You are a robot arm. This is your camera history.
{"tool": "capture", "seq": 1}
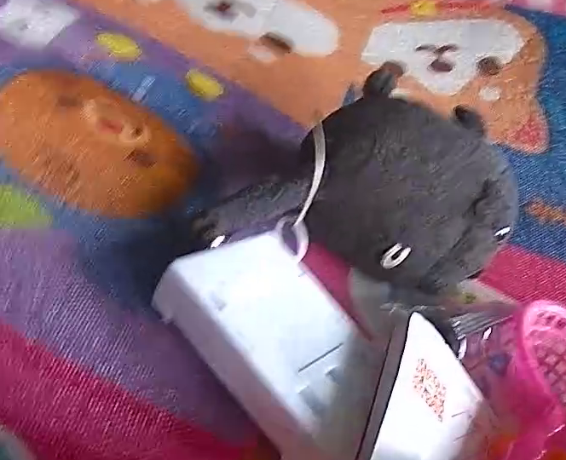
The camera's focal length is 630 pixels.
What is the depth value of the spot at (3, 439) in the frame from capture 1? Roughly 13 centimetres
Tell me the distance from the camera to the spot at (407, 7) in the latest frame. Roughly 45 centimetres
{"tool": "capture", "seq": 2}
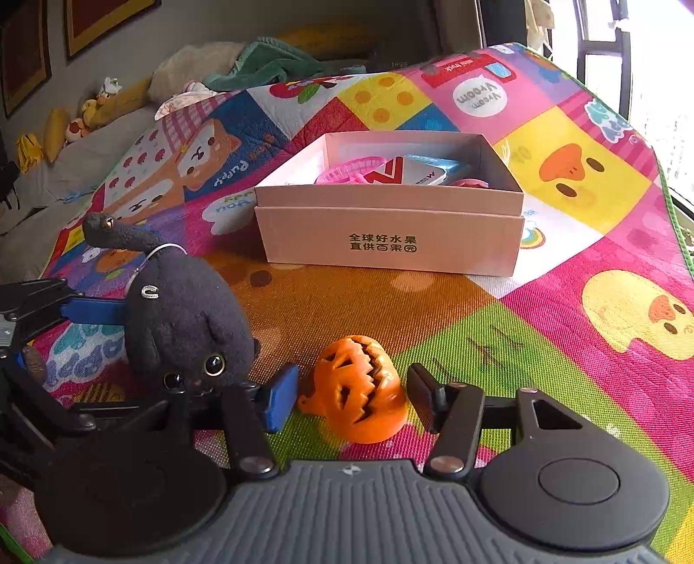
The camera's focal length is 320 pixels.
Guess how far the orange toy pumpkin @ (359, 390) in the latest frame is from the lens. Roughly 13 centimetres
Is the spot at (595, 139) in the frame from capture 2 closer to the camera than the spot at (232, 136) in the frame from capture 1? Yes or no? No
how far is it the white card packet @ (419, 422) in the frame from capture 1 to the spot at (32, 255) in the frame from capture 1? Roughly 12 centimetres
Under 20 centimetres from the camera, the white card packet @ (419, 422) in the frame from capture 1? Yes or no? Yes
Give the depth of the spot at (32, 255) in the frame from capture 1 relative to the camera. Roughly 18 centimetres
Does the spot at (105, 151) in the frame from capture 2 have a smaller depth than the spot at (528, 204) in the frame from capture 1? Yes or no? No
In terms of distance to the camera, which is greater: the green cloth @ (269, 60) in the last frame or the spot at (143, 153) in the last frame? The green cloth @ (269, 60) in the last frame
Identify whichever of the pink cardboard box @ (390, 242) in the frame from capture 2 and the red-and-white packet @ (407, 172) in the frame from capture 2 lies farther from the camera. The red-and-white packet
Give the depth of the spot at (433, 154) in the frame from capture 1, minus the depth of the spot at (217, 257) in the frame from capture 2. -6 centimetres
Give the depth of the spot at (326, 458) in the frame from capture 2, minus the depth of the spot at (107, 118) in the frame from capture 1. -11 centimetres
